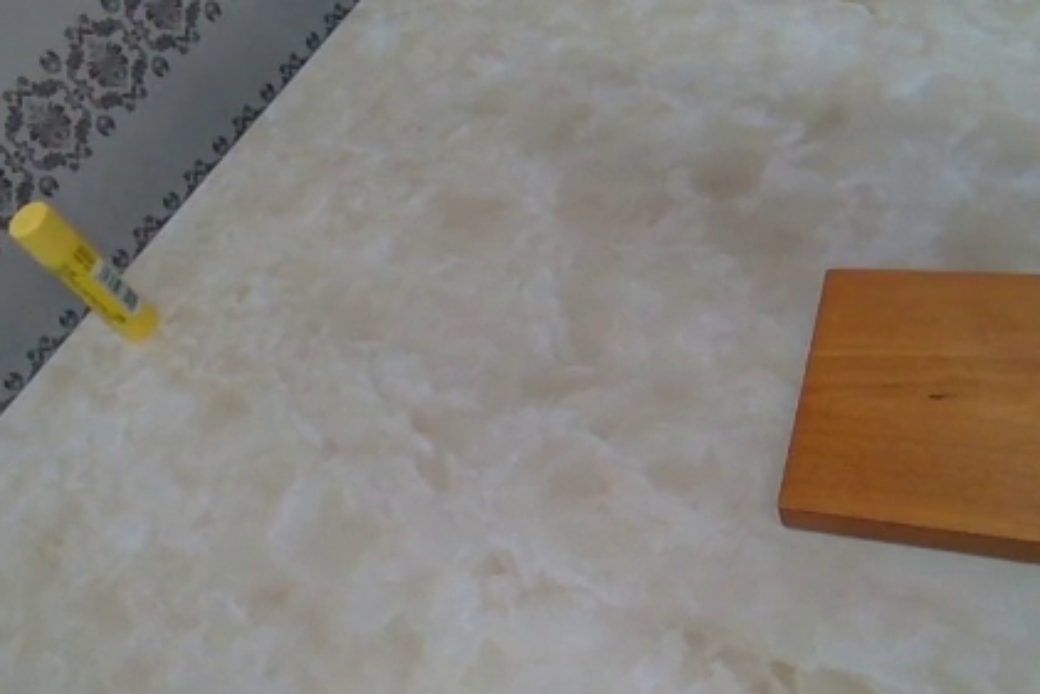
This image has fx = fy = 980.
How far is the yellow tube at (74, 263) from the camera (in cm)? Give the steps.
Real size ≈ 10.6 cm
Opposite edges: (20, 209), (147, 336)
Size in pixels = √((147 − 20)² + (336 − 209)²) = 180 px
Depth = focal length × real size ÷ size in pixels = 980 × 10.6 ÷ 180 = 57.7 cm
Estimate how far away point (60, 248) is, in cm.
54.7
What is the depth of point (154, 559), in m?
0.515
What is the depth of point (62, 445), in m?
0.588
